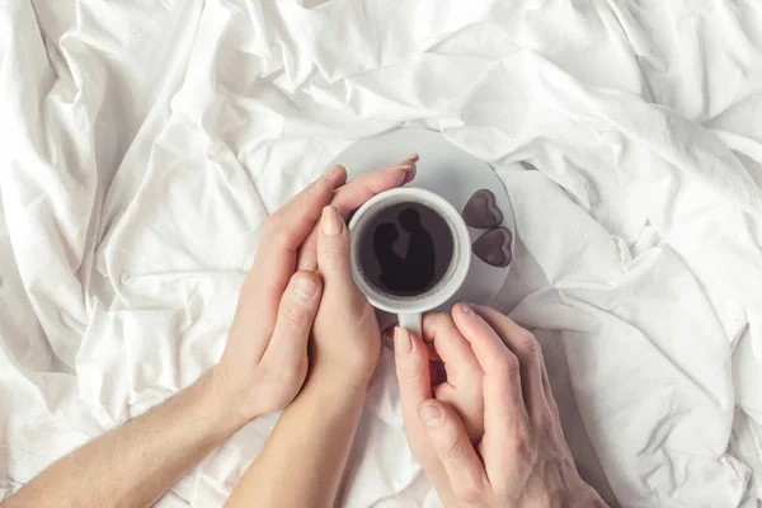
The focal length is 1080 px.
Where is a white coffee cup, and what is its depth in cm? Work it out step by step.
Pixel: (446, 281)
Edges: (401, 188), (419, 335)
Apparent size = √((419 − 401)² + (335 − 188)²) = 148 px
True size ≈ 10.0 cm
Depth = focal length × true size ÷ apparent size = 1080 × 10.0 ÷ 148 = 73.0 cm
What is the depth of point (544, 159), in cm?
78.5
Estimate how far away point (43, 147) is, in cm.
79.0
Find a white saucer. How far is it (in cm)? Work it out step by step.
Pixel: (442, 182)
Edges: (391, 131), (503, 281)
Apparent size = √((503 − 391)² + (281 − 131)²) = 187 px
True size ≈ 13.8 cm
Depth = focal length × true size ÷ apparent size = 1080 × 13.8 ÷ 187 = 79.7 cm
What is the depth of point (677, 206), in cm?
76.2
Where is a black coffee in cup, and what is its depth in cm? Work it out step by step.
Pixel: (405, 249)
Edges: (370, 283), (441, 216)
Apparent size = √((441 − 370)² + (283 − 216)²) = 98 px
True size ≈ 6.8 cm
Depth = focal length × true size ÷ apparent size = 1080 × 6.8 ÷ 98 = 74.9 cm
